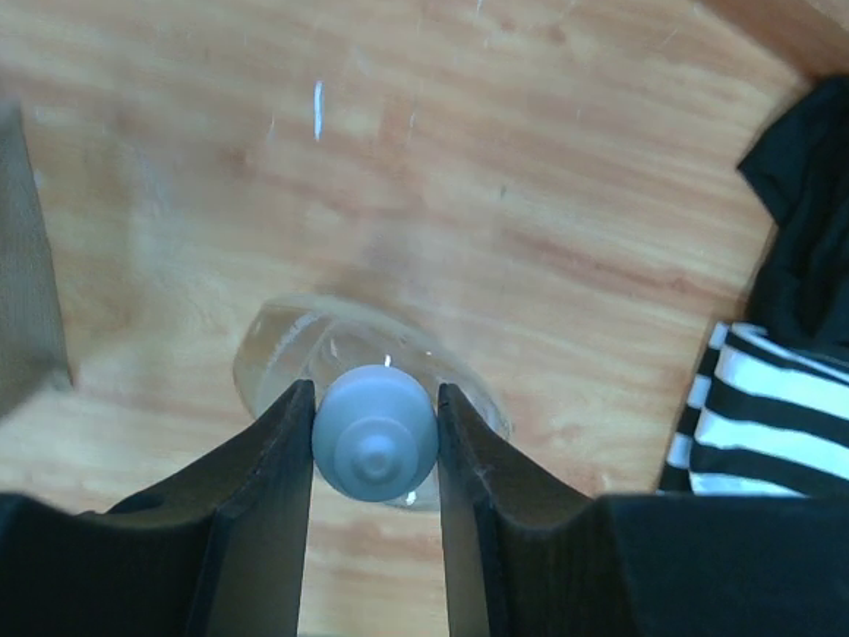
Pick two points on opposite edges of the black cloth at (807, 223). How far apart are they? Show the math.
Actual size ≈ 14.5 cm
Edge pixels: (807, 95), (807, 352)
Size in the image = 352 − 95 = 257 px
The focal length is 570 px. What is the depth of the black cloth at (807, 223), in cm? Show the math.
Distance = focal length × actual size / size in the image = 570 × 14.5 / 257 = 32.2 cm
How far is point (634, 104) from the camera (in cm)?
31.8
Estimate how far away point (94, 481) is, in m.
0.30
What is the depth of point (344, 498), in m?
0.33
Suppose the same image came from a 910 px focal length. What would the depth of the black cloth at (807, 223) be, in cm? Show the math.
Distance = focal length × actual size / size in the image = 910 × 14.5 / 257 = 51.3 cm
